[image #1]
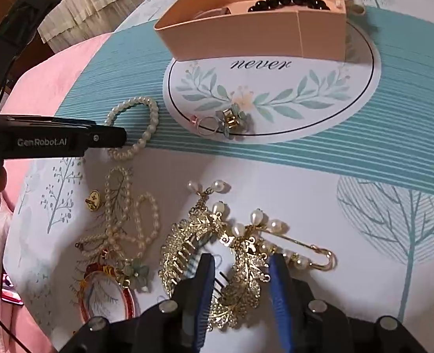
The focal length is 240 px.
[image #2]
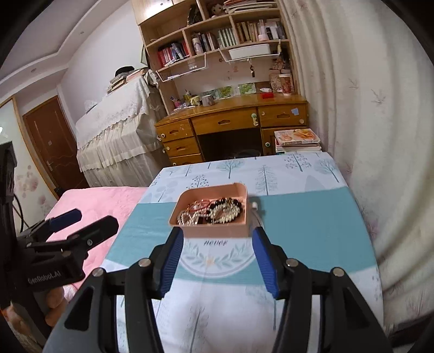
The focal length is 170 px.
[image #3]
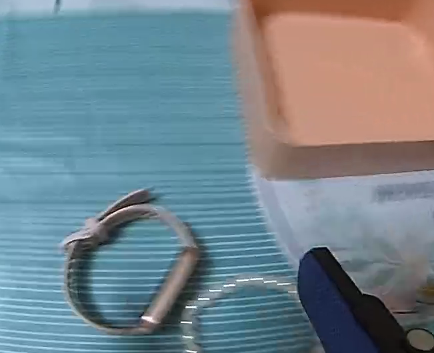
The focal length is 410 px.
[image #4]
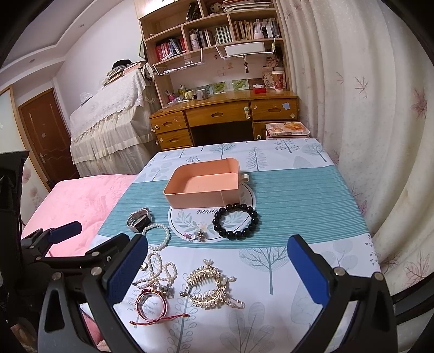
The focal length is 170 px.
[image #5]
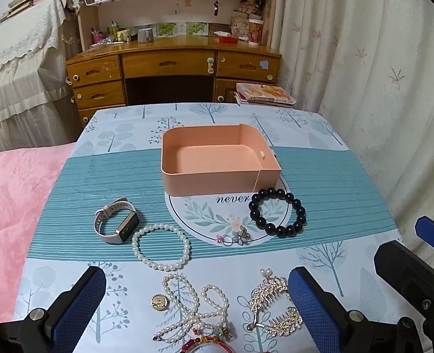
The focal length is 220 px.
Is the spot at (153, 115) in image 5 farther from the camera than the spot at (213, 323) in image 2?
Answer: yep
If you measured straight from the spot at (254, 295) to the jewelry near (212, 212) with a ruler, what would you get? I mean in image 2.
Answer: 217 millimetres
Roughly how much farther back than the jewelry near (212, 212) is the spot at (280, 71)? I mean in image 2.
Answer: 699 millimetres
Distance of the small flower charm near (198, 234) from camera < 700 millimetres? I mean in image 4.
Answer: yep
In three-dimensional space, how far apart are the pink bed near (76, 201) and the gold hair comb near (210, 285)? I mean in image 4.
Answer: 1118 millimetres
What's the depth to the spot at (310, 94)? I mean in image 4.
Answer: 760 millimetres
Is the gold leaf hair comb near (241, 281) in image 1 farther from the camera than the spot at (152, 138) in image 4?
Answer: nope
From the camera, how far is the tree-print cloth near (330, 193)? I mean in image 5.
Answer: 366 millimetres
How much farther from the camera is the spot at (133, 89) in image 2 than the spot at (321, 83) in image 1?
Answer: 1022 millimetres
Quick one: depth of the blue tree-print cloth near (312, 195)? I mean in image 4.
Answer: 333 millimetres
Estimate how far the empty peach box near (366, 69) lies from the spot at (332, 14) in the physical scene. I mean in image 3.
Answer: 49 millimetres
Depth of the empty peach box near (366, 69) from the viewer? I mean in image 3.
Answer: 276 millimetres
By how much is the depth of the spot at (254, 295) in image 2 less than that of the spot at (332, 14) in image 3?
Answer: 48 millimetres
